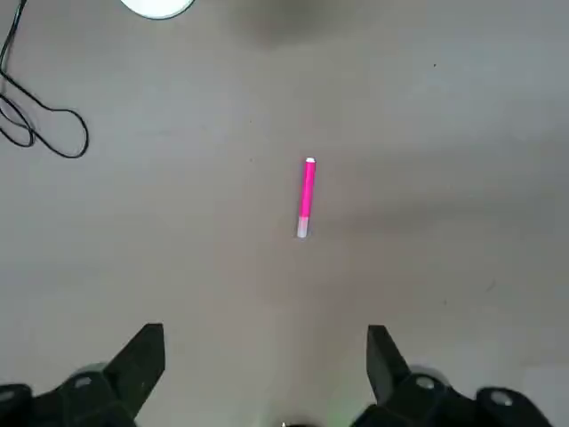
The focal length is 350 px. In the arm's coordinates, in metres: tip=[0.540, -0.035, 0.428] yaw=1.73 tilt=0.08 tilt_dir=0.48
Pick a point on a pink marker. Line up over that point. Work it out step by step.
Pink marker: at (306, 197)
Where the gripper would land: (279, 198)
Gap right in the picture ≈ 0.044 m
Gap up in the picture ≈ 0.002 m
Picture right, in the arm's axes = (cos(yaw), sin(yaw)) = (cos(1.73), sin(1.73)) = (-0.159, 0.987)
Picture up, in the arm's axes = (-sin(yaw), cos(yaw)) = (-0.987, -0.159)
Move = gap right × picture right + gap up × picture up = 0.044 × (-0.159, 0.987) + 0.002 × (-0.987, -0.159) = (-0.009, 0.043) m
New position = tip + move = (0.540, -0.035) + (-0.009, 0.043) = (0.531, 0.008) m
Distance to move = √((-0.009)² + 0.043²) = 0.044 m
Already lined up (within 0.02 m)? 0.044 ≥ 0.02, so no
